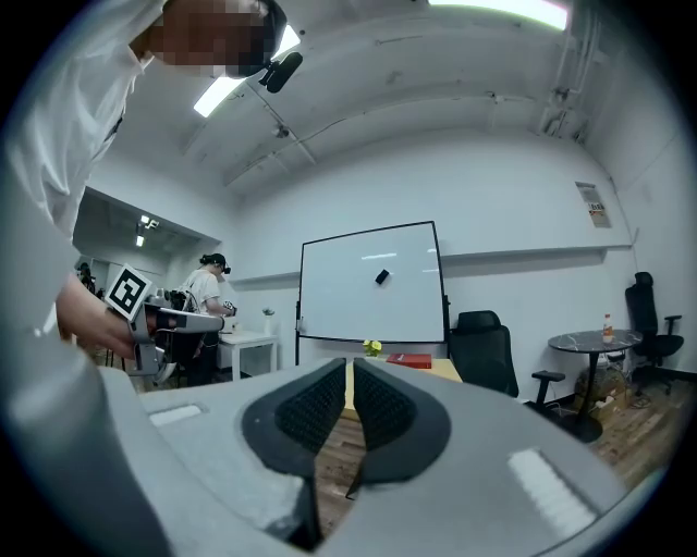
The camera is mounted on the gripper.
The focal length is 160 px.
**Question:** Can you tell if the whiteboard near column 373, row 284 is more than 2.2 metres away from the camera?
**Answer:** Nope

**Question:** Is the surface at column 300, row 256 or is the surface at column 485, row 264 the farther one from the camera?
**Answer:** The surface at column 300, row 256

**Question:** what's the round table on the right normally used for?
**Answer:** It's for setting things like drinks on, usually while people sit around it.

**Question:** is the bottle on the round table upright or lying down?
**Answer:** The bottle is standing upright.

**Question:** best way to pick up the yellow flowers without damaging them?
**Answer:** Hold the base gently, avoid the petals.

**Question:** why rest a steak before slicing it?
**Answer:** So it keeps more of its juices.

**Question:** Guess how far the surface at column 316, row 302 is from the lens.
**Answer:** Around 1.41 metres

